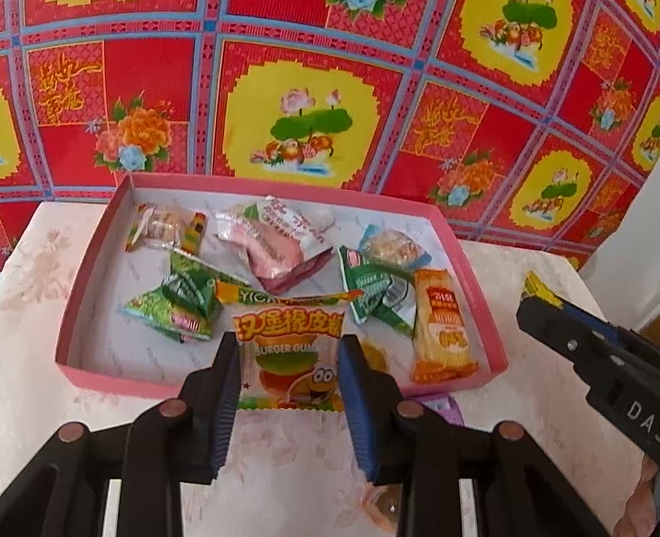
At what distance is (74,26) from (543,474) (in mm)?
299

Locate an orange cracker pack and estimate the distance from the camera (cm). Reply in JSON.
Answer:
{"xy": [442, 326], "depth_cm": 22.8}

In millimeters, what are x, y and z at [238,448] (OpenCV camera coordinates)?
(-46, 98, 162)

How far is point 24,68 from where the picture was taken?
0.450 ft

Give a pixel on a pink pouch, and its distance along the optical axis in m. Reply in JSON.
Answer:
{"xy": [278, 247], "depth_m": 0.225}

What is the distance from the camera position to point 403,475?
0.067 metres

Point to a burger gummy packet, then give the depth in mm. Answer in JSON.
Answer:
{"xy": [287, 353], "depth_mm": 113}

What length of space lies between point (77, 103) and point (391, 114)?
0.772 ft

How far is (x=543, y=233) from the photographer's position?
37.9cm

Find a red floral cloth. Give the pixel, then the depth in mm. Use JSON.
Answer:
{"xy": [301, 38], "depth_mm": 186}

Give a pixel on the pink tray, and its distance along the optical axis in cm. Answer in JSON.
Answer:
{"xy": [104, 379], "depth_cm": 13.7}

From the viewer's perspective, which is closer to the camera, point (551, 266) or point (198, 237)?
point (198, 237)

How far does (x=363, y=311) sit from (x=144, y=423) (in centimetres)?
17.9

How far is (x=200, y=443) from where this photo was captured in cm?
6.5

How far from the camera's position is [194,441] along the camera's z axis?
2.55 inches

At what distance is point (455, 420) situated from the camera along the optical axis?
0.623 feet

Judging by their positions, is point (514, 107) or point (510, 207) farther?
point (510, 207)

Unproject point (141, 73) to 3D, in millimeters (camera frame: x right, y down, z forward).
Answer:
(-122, -131, 177)

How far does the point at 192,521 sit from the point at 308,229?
0.657 feet

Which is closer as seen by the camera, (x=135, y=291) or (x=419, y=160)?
(x=135, y=291)

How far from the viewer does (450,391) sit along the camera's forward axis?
0.211m

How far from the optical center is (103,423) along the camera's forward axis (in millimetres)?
144
